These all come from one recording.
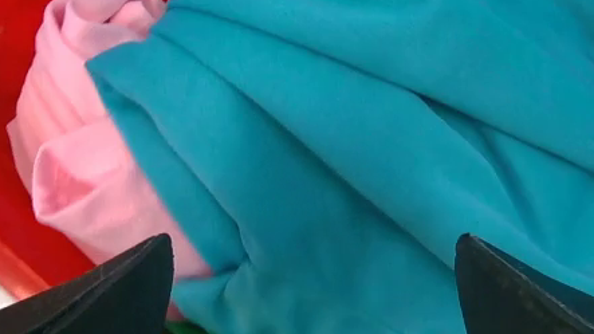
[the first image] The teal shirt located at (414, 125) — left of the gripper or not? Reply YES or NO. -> NO
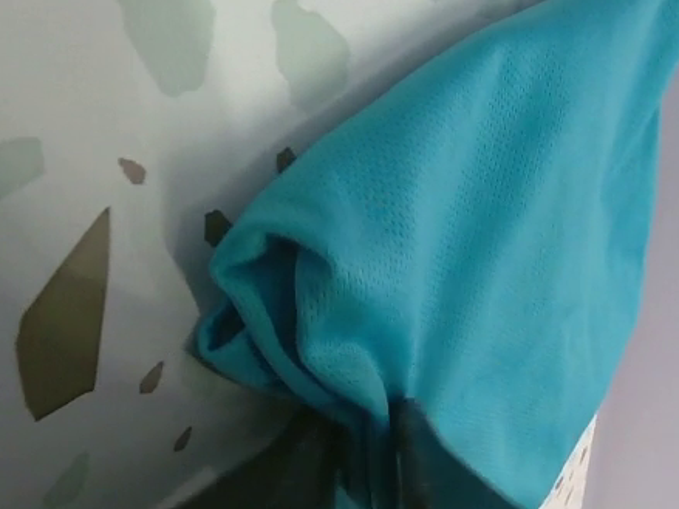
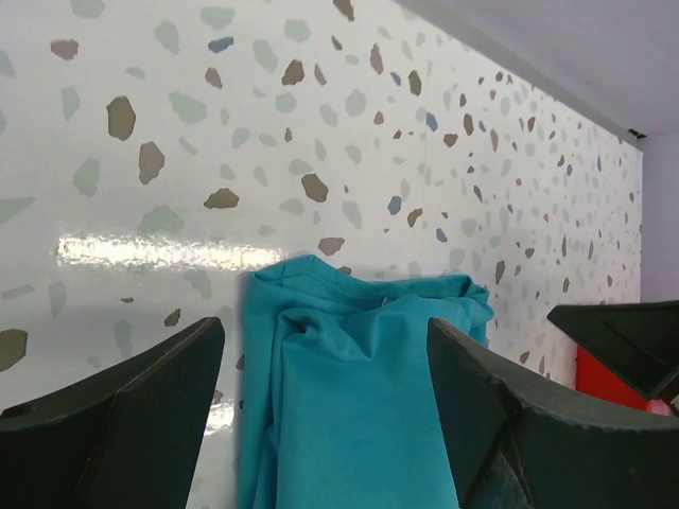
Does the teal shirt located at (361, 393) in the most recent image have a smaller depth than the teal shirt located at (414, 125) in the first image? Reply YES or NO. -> NO
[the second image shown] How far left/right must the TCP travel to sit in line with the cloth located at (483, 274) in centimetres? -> 3.0 to the right
